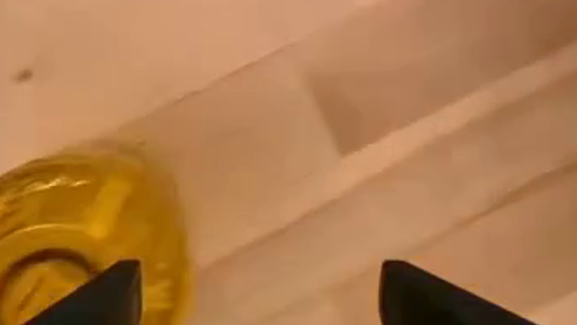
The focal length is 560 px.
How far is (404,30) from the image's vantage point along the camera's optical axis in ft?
0.732

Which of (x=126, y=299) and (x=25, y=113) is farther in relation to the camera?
(x=25, y=113)

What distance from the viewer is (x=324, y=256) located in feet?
0.735

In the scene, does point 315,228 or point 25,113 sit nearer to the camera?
point 25,113

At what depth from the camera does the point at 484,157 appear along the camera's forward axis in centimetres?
23.5

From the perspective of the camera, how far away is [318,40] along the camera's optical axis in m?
0.216

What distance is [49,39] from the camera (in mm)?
194

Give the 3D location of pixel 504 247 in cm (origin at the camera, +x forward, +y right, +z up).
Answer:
(24.0, 8.6, -3.5)

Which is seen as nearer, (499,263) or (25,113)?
(25,113)

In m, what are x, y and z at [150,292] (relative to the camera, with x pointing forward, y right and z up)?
(0.199, -0.051, -0.048)

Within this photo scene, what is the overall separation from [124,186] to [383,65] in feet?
0.353

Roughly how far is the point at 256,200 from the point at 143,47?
71mm

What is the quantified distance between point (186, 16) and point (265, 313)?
118 millimetres

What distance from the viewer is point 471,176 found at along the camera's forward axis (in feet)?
0.769

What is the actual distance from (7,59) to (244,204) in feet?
0.334

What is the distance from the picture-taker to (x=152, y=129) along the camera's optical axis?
8.08 inches

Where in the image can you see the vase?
(68, 254)

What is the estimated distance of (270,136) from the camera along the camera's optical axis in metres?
0.215
